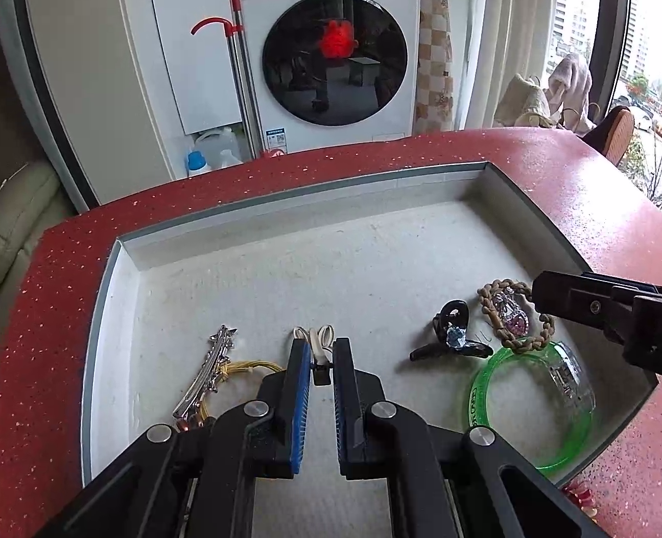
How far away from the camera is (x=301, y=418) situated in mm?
76

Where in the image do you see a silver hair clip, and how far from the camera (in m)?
[210, 372], 0.146 m

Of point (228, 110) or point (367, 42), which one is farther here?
point (228, 110)

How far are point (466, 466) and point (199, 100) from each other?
113.8cm

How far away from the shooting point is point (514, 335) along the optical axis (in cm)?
14.9

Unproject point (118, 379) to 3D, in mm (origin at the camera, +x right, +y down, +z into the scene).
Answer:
(-120, 64, 142)

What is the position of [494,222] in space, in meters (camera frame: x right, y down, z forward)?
(0.129, -0.036, 0.223)

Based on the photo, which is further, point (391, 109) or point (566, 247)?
point (391, 109)

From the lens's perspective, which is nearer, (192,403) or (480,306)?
(192,403)

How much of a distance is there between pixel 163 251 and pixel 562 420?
0.272 meters

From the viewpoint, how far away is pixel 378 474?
0.063 metres

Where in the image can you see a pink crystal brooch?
[511, 317]

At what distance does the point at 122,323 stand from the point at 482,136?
40.7 centimetres

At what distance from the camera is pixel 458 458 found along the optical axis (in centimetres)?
6.2

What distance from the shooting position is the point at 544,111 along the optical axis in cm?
56.3

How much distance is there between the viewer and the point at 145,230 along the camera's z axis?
0.609ft

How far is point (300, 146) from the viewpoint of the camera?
1.093 meters

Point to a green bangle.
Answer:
(523,408)

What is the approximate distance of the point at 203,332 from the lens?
172mm

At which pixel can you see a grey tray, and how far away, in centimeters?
(298, 235), 21.8 centimeters

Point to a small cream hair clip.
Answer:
(316, 342)

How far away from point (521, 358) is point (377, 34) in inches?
42.07

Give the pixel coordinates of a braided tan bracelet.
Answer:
(514, 342)
